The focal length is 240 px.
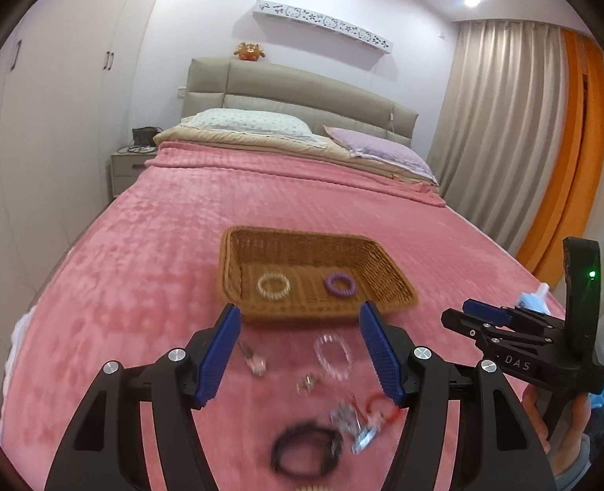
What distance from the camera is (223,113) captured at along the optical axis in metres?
1.08

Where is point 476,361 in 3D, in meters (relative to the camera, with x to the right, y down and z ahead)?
(0.306, 0.203, 0.302)

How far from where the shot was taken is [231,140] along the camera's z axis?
102.8 centimetres

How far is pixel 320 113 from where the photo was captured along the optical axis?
156.9 centimetres

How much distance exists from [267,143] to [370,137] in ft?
2.20

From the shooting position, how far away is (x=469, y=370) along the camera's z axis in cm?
7.2

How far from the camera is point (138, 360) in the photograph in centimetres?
20.4

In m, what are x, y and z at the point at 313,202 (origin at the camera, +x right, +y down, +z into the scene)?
(0.035, -0.137, 0.754)

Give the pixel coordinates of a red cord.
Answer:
[374, 402]

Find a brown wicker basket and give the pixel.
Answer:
(231, 270)

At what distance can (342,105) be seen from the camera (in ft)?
5.19

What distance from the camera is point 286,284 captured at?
36.3 centimetres

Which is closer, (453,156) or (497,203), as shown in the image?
(497,203)

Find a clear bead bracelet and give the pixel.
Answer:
[333, 355]

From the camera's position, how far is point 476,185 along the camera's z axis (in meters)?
1.61

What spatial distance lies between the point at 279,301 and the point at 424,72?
2.55 meters

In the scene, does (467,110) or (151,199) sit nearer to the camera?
(151,199)

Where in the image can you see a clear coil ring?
(273, 286)

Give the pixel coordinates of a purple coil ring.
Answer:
[339, 283]

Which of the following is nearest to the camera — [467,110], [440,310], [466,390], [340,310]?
[466,390]

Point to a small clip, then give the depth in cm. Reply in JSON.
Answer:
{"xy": [254, 361], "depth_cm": 25.1}

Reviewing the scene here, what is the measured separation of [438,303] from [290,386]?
13.98 inches

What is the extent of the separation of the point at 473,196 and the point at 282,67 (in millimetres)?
1846
